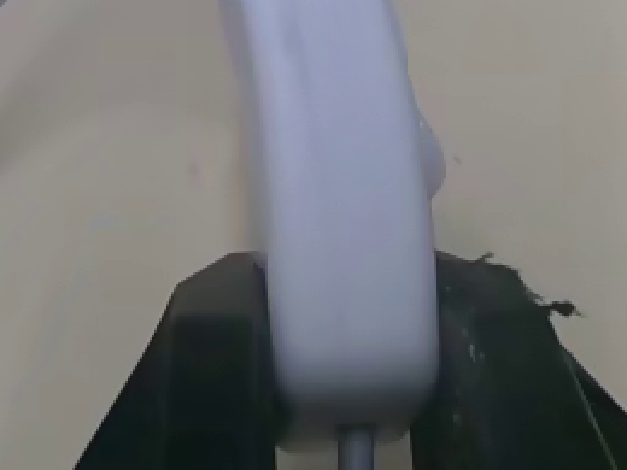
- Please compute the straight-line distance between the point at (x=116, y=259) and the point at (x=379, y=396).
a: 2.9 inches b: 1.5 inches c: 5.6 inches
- a
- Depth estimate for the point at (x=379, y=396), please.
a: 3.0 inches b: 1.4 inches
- a
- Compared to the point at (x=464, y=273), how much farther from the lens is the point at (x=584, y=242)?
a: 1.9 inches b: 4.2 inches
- a
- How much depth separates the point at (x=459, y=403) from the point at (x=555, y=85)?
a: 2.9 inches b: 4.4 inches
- a
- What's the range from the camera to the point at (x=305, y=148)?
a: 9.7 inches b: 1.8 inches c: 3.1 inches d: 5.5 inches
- c
